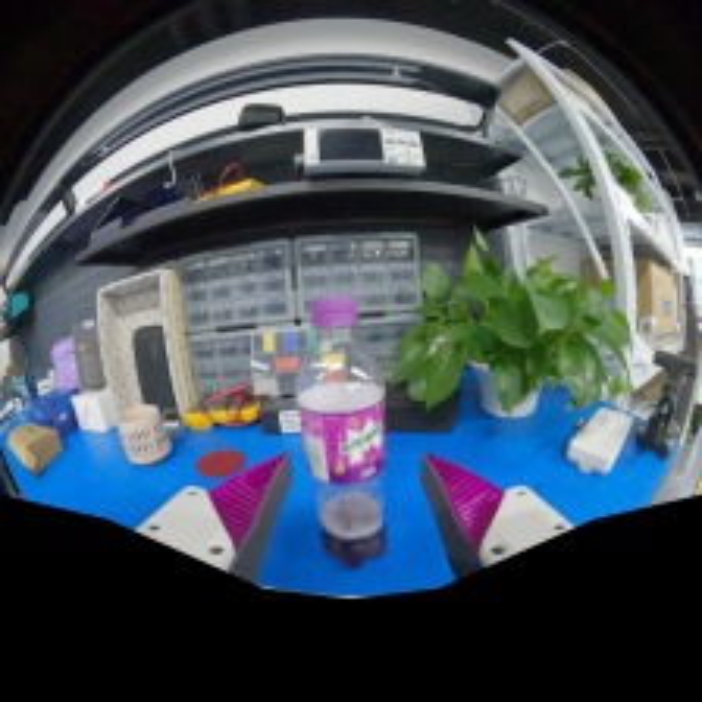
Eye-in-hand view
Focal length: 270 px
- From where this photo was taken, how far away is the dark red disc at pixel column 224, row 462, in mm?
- about 384 millimeters
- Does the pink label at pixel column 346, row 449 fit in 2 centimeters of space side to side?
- no
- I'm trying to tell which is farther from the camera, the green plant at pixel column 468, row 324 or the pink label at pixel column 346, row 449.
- the green plant
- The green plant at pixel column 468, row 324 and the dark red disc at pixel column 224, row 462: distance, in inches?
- about 16.9 inches
